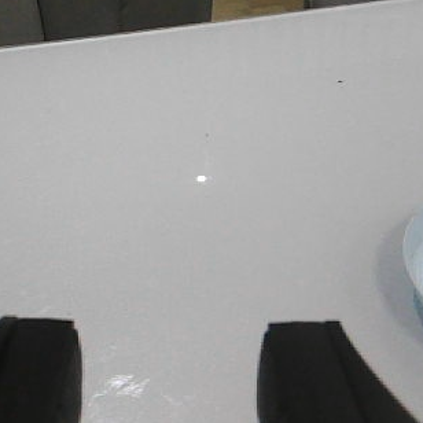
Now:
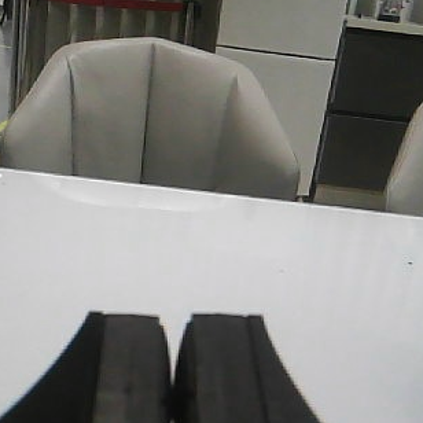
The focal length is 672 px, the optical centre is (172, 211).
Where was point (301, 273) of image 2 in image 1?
[228, 132]
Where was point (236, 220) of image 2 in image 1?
[151, 69]
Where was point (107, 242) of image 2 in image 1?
[14, 145]
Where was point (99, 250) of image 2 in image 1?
[7, 160]
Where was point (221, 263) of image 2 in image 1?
[142, 140]
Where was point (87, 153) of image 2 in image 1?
out of view
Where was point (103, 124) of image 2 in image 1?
out of view
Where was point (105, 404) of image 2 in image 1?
on the gripper
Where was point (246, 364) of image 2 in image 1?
on the gripper
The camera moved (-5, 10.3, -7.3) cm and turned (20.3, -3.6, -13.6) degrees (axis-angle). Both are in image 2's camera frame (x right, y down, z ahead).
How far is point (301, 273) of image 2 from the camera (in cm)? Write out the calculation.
Same point in image 1: (228, 132)
Lens distortion: small
Corrected for the turn = (228, 132) rotated by (-20.3, 3.6, 13.6) degrees = (261, 393)
Shift in y = 393 − 273 = 120 px
Pixels from centre = 393 − 211 = 182 px
Depth = (focal length × move down − pixels from centre × move ahead) ÷ shift = (672 × 10.3 − 182 × (-7.3)) ÷ 120 = (6921.6 − (-1328.6)) ÷ 120 = 8250.2 ÷ 120 = 68.8 cm
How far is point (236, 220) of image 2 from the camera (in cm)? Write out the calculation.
Same point in image 1: (151, 69)
Lens distortion: small
Corrected for the turn = (151, 69) rotated by (-20.3, 3.6, 13.6) degrees = (199, 312)
Shift in y = 312 − 220 = 92 px
Pixels from centre = 312 − 211 = 101 px
Depth = (focal length × move down − pixels from centre × move ahead) ÷ shift = (672 × 10.3 − 101 × (-7.3)) ÷ 92 = (6921.6 − (-737.3)) ÷ 92 = 7658.9 ÷ 92 = 83.2 cm
